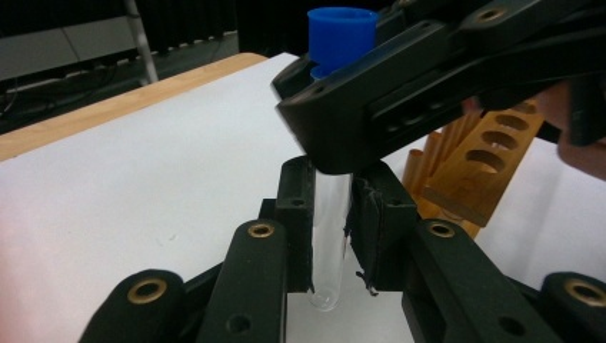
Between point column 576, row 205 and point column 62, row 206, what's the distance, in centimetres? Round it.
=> ~45 centimetres
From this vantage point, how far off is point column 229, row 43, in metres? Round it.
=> ~2.34 metres
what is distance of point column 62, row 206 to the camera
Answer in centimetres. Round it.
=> ~26 centimetres
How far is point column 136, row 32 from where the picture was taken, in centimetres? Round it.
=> ~149 centimetres
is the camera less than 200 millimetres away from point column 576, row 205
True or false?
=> false
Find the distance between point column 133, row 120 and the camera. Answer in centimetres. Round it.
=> ~36 centimetres
